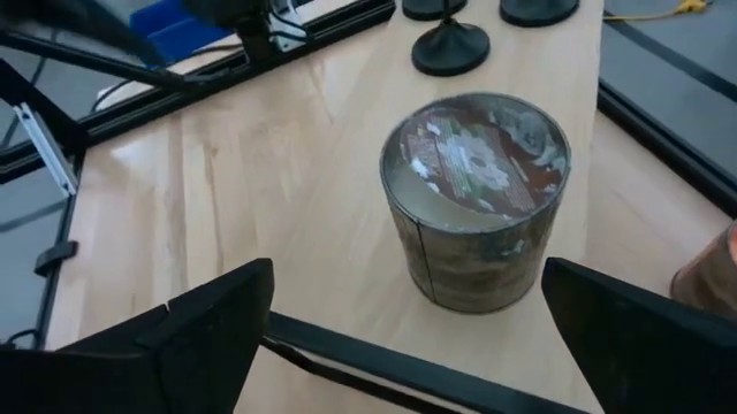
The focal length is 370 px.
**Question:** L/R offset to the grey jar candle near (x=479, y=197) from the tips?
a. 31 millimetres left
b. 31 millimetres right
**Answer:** b

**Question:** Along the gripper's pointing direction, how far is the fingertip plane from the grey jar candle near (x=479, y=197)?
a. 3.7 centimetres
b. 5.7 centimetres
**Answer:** a

